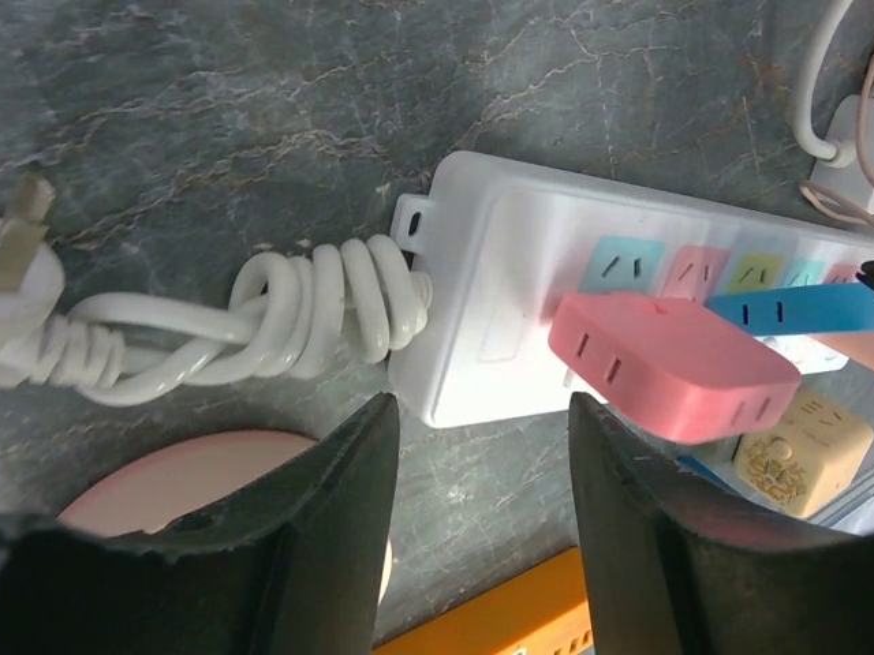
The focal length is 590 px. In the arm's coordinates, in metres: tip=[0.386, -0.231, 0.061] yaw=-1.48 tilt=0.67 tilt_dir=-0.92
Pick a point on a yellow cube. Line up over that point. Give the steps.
Yellow cube: pixel (799, 457)
Spot straight below the gripper: (434, 360)
Offset right in the picture ≈ 0.244 m
Offset up in the picture ≈ -0.164 m
Picture right, in the arm's axes = (cos(yaw), sin(yaw)) = (cos(-1.48), sin(-1.48)) = (0.091, -0.996)
Picture up, in the arm's axes = (-sin(yaw), cos(yaw)) = (0.996, 0.091)
Move = offset right × picture right + offset up × picture up = 0.244 × (0.091, -0.996) + (-0.164) × (0.996, 0.091) = (-0.141, -0.258) m
Goal = tip + move = (0.386, -0.231) + (-0.141, -0.258) = (0.245, -0.489) m
Distance to move = √((-0.141)² + (-0.258)²) = 0.294 m
Lined up before moving (within 0.02 m)? 0.294 ≥ 0.02, so no
